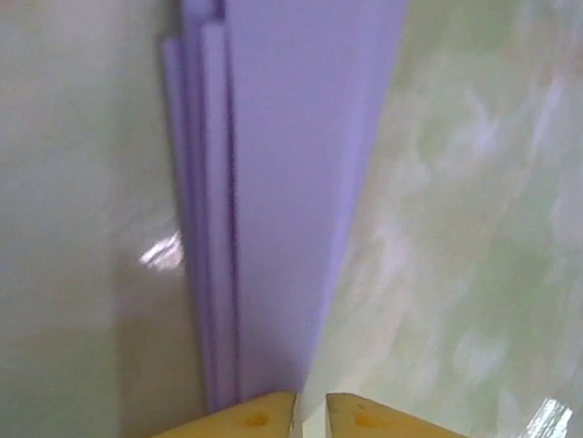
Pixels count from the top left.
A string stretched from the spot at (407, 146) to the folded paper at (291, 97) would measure 3.4cm.
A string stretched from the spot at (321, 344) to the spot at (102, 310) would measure 4.2cm.
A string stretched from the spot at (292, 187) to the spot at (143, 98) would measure 2.5cm.
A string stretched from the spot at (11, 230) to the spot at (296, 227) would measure 3.9cm.
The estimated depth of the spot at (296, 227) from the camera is 8.2cm.
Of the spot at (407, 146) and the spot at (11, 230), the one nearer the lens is the spot at (11, 230).
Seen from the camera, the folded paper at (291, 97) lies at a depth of 7.6cm.
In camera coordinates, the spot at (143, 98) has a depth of 6.8cm.
